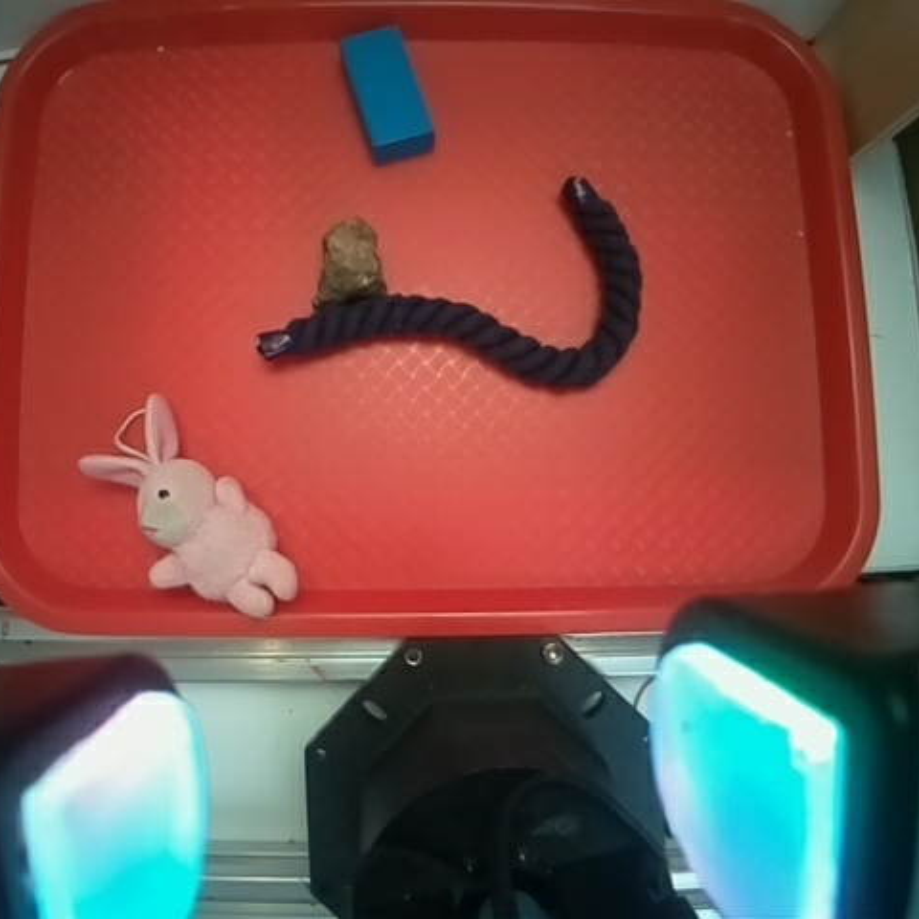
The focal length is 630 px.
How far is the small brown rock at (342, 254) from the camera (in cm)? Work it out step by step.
Actual span ≈ 3.0 cm
Edge pixels: (337, 225), (350, 294)
Apparent span = √((350 − 337)² + (294 − 225)²) = 70 px
Distance from the camera = focal length × actual span / apparent span = 630 × 3.0 / 70 = 27.0 cm
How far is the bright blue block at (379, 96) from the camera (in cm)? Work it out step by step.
Actual span ≈ 3.0 cm
Edge pixels: (356, 105), (417, 84)
Apparent span = √((417 − 356)² + (105 − 84)²) = 65 px
Distance from the camera = focal length × actual span / apparent span = 630 × 3.0 / 65 = 29.1 cm
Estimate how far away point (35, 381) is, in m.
0.281
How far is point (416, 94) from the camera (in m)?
0.283
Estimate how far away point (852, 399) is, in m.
0.276
